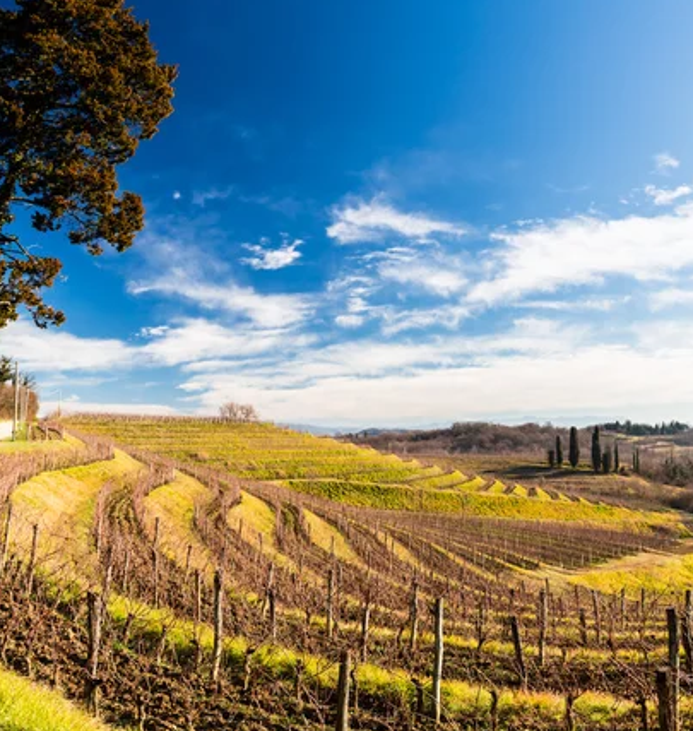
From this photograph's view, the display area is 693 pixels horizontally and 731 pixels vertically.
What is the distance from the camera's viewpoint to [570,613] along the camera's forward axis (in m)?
32.7

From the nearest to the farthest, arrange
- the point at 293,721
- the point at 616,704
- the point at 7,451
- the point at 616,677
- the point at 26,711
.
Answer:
the point at 26,711 → the point at 293,721 → the point at 616,704 → the point at 616,677 → the point at 7,451

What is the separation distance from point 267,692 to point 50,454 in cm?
2955

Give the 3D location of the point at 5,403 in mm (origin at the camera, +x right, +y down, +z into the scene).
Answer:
(-46905, 5295, 70283)

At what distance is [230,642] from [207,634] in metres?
0.67

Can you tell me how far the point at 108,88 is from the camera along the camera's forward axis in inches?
551

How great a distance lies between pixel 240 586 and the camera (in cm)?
2262

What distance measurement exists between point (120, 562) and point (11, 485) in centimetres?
817

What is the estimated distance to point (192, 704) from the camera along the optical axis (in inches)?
430

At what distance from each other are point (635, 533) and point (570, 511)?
1032 cm

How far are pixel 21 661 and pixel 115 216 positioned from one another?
11334 millimetres

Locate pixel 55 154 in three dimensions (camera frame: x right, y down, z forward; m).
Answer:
(-7.95, -5.70, 14.26)

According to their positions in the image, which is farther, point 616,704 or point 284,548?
point 284,548

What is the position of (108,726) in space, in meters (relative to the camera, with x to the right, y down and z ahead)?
(-4.10, 6.22, 8.78)

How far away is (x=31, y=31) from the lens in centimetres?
1362

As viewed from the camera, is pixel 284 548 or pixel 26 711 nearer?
pixel 26 711

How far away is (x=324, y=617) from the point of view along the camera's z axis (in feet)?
67.1

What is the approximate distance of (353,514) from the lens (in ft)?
185

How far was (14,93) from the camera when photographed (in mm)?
13304

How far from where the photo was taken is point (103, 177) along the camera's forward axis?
14.1 meters

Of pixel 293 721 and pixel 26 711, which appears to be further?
pixel 293 721

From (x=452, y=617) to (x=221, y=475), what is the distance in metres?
42.4

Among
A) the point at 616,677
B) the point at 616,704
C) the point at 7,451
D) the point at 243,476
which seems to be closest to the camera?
the point at 616,704
